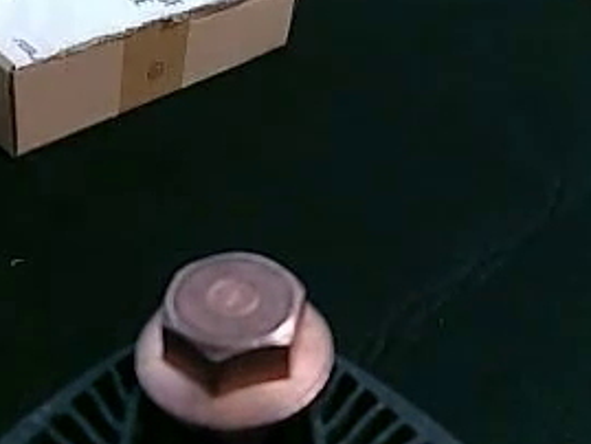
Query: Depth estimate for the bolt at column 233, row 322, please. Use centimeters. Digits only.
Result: 10.9
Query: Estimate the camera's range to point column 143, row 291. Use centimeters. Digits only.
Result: 45.9
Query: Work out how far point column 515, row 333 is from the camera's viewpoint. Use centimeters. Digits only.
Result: 47.0
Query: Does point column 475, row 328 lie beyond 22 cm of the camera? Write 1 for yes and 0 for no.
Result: 1
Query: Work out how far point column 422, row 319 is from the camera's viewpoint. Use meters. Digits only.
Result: 0.469
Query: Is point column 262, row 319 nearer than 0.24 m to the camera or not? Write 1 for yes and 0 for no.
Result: 1
